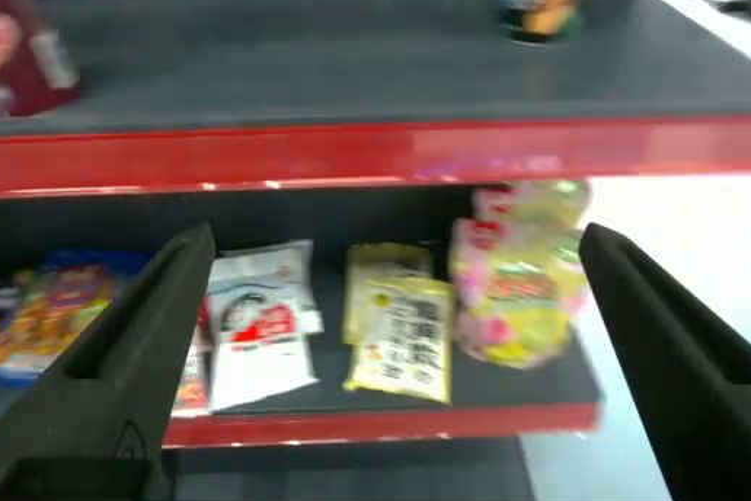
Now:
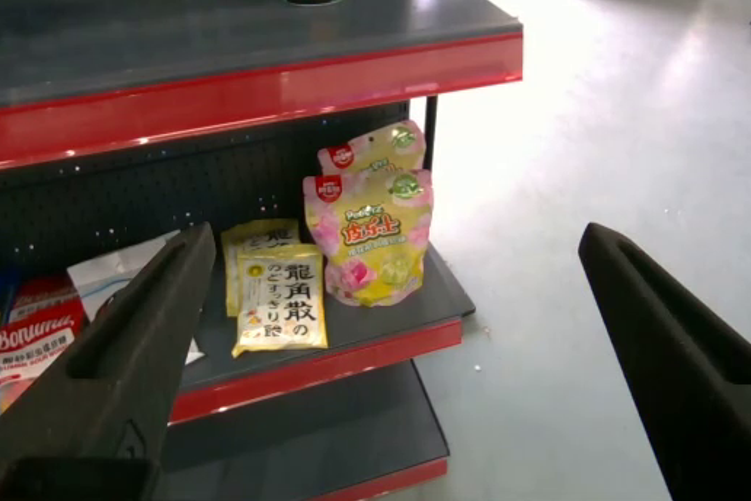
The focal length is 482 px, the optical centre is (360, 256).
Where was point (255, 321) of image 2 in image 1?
[376, 357]
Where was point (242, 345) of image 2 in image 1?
[357, 380]
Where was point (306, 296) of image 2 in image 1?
[433, 340]
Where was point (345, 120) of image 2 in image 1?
hidden
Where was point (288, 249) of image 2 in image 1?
[417, 282]
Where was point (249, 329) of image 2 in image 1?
[367, 364]
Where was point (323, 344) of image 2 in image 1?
[445, 399]
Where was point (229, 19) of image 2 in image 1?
[440, 51]
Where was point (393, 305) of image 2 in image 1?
[526, 370]
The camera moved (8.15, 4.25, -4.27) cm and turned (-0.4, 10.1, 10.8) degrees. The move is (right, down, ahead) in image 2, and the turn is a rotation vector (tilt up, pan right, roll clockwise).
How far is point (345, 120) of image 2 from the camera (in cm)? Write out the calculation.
In image 1: hidden, so can't triangulate
Estimated depth ≈ 79.0 cm
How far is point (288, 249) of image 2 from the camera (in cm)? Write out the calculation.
In image 1: (417, 282)
Lens distortion: small
With the camera's turn undone = (417, 282) rotated by (0.4, -10.1, -10.8) degrees = (336, 275)
Disparity in x = 336 − 288 = 48 px
Pixels from centre = 336 − 360 = -24 px
Depth = (focal length × move right − pixels from centre × move ahead) ÷ disparity = (482 × 8.15 − (-24) × (-4.27)) ÷ 48 = (3928.3 − 102.48) ÷ 48 = 3825.82 ÷ 48 = 79.7 cm
